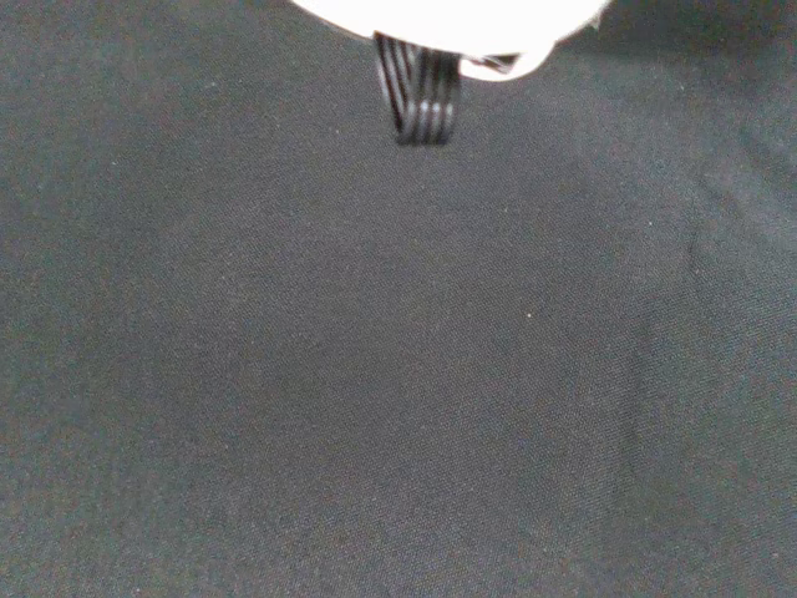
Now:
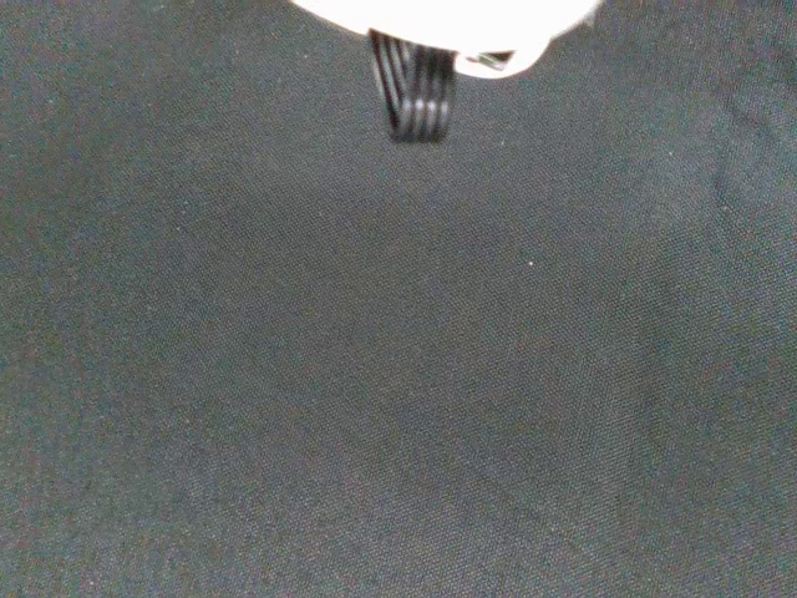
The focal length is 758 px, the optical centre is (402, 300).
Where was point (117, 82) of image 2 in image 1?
[172, 150]
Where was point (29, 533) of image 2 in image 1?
[83, 544]
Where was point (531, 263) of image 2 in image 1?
[529, 315]
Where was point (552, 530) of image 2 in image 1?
[544, 550]
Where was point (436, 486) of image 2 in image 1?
[443, 509]
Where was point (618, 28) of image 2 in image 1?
[606, 114]
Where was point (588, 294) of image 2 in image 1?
[578, 343]
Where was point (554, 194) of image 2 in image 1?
[550, 256]
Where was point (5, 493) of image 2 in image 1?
[63, 509]
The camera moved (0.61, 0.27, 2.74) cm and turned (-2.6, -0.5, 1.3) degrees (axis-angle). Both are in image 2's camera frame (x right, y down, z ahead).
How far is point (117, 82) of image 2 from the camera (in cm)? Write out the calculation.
Match in image 1: (172, 150)
Lens distortion: small
With the camera's turn undone = (172, 150) rotated by (2.6, 0.5, -1.3) degrees = (173, 120)
Disparity in x = 173 - 117 = 56 px
Pixels from centre = 173 - 402 = -229 px
Depth = (focal length × move right - pixels from centre × move ahead) / disparity = (758 × 0.61 - (-229) × 2.74) / 56 = (462.38 - (-627.46)) / 56 = 1089.84 / 56 = 19.5 cm
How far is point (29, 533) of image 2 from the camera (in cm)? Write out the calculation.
Match in image 1: (83, 544)
Lens distortion: small
With the camera's turn undone = (83, 544) rotated by (2.6, 0.5, -1.3) degrees = (100, 513)
Disparity in x = 100 - 29 = 71 px
Pixels from centre = 100 - 402 = -302 px
Depth = (focal length × move right - pixels from centre × move ahead) / disparity = (758 × 0.61 - (-302) × 2.74) / 71 = (462.38 - (-827.48)) / 71 = 1289.86 / 71 = 18.2 cm
